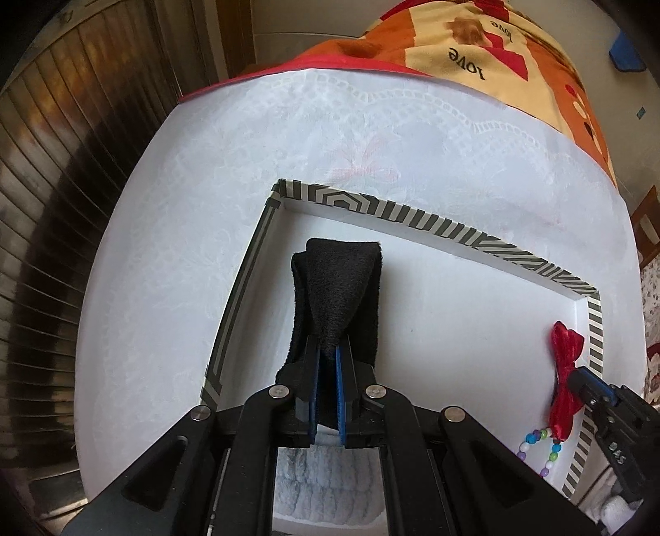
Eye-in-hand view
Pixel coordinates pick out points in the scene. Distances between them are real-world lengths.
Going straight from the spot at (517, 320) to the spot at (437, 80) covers 24.2 centimetres.
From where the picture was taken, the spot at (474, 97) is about 18.4 centimetres away.
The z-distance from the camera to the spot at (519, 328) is 16.9 centimetres.
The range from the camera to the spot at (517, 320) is 17.1 centimetres.
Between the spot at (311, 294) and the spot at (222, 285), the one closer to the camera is the spot at (311, 294).
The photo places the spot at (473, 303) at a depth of 17.3 centimetres.
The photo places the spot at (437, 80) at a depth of 18.3 centimetres.
